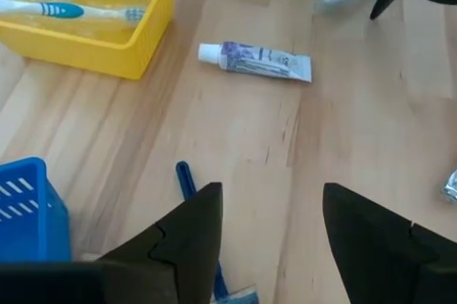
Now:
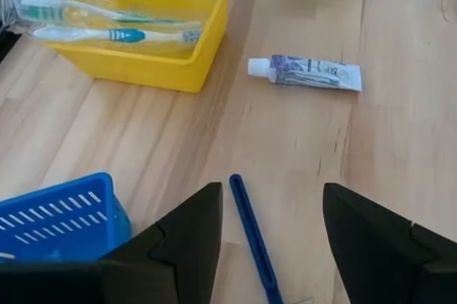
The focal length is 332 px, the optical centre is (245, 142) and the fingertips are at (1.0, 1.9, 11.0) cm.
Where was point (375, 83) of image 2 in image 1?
[324, 74]
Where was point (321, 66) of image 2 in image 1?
[272, 56]
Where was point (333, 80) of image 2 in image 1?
[284, 69]
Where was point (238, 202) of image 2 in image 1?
[184, 189]
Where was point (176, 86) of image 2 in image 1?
[115, 71]
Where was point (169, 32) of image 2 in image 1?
[110, 8]
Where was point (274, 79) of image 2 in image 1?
[225, 65]
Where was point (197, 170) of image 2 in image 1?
[143, 157]
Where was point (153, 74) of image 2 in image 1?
[92, 55]
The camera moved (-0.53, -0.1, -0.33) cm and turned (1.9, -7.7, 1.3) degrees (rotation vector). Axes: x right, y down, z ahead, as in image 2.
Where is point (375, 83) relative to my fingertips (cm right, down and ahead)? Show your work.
Same point in image 1: (324, 74)
Lens distortion: small
Without the rotation = (324, 74) rotated by (-1.9, 7.7, -1.3) degrees = (371, 80)
Parallax in x = 371 − 375 = -4 px, too small to triangulate
Estimated depth ≈ 29.5 cm
Right of the camera ≈ 11.7 cm
Down from the camera ≈ -5.4 cm
Offset = (right, down, depth) − fingertips = (11.7, -5.4, 29.5) − (1.0, 1.9, 11.0) = (10.7, -7.3, 18.5) cm
Between the fingers? no
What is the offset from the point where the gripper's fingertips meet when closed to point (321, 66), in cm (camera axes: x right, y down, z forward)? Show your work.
Same point in image 1: (272, 56)
Lens distortion: small
Without the rotation = (272, 56) rotated by (-1.9, 7.7, -1.3) degrees = (315, 65)
Parallax in x = 315 − 321 = -6 px, too small to triangulate
Estimated depth ≈ 29.3 cm
Right of the camera = (x − centre x) × depth / focal length = (321 − 245) × 29.3 / 332 = 6.7 cm
Down from the camera = (y − centre y) × depth / focal length = (66 − 142) × 29.3 / 332 = -6.7 cm
Offset = (right, down, depth) − fingertips = (6.7, -6.7, 29.3) − (1.0, 1.9, 11.0) = (5.7, -8.6, 18.3) cm
Between the fingers? no
